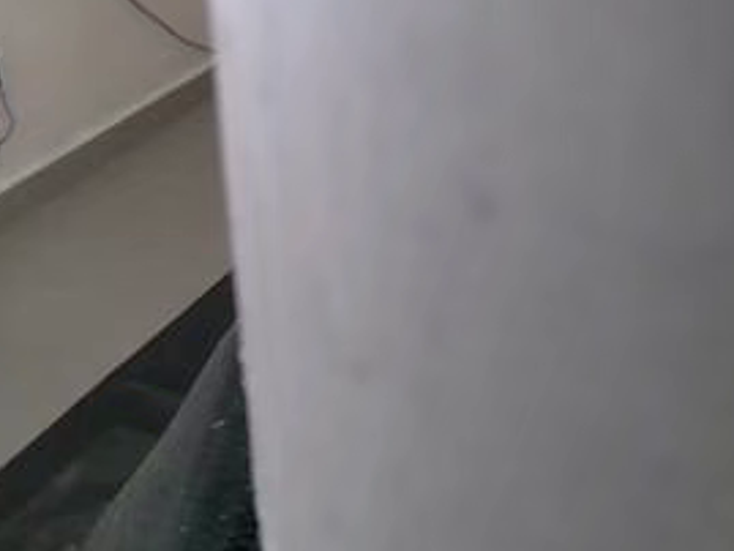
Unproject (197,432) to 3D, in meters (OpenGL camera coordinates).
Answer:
(-0.011, -0.010, -0.078)

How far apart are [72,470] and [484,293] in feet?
1.041

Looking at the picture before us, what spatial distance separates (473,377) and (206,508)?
2.4cm

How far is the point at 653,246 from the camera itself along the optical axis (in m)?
0.052

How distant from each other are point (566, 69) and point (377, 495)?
1.09 inches

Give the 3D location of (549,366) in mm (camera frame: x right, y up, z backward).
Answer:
(9, -5, -57)

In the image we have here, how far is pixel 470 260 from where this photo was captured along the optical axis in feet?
0.183

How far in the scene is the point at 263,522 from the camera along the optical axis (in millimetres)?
72

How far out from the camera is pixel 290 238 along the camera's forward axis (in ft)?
0.199

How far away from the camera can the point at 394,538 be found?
6.5 centimetres

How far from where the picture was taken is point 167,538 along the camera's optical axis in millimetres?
73

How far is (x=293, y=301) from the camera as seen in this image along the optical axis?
6.2 centimetres

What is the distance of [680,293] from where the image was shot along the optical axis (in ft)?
0.174

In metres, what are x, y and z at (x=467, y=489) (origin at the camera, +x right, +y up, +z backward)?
(0.006, -0.012, -0.062)

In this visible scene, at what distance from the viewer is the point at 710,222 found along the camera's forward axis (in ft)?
0.167

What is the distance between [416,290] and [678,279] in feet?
0.044

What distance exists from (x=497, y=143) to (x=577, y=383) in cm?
1.3
